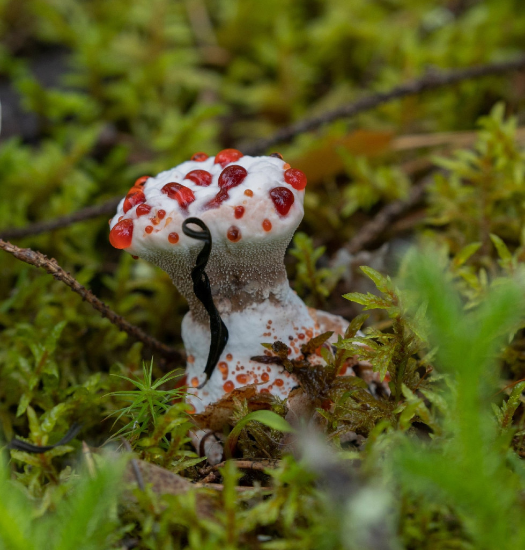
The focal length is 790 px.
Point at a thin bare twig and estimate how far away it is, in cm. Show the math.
Location: (385, 217)
Opposite edges: (348, 250), (430, 176)
Span in the image = √((430 − 348)² + (250 − 176)²) = 110 px
Real span ≈ 2.6 cm
Distance from the camera = focal length × real span ÷ span in the image = 790 × 2.6 ÷ 110 = 18.7 cm
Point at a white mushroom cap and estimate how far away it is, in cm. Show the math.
Location: (228, 215)
Opposite edges: (110, 225), (301, 218)
Span in the image = √((301 − 110)² + (225 − 218)²) = 191 px
Real span ≈ 2.9 cm
Distance from the camera = focal length × real span ÷ span in the image = 790 × 2.9 ÷ 191 = 12.0 cm
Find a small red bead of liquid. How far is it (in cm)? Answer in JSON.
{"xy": [179, 193], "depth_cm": 12.1}
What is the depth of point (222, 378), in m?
0.13
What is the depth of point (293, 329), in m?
0.14
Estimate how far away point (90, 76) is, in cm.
24.0
